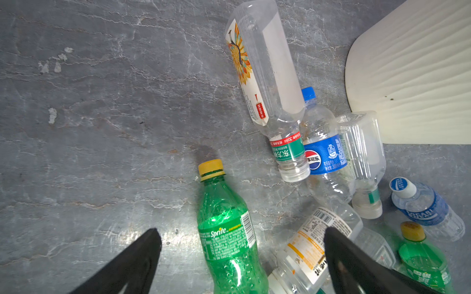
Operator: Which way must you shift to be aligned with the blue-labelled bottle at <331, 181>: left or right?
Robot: right
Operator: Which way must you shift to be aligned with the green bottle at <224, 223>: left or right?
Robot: left
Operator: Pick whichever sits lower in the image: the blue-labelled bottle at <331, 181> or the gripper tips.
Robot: the gripper tips
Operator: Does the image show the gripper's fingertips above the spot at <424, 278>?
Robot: yes
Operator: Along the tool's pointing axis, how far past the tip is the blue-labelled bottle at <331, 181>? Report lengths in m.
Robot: 0.115 metres
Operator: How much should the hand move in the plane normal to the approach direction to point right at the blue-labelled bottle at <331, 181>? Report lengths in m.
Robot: right 0.127 metres / down 0.052 metres
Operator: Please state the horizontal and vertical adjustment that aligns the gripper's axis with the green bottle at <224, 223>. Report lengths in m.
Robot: left 0.013 metres / down 0.056 metres
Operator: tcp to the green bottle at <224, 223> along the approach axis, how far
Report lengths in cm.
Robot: 5.8 centimetres
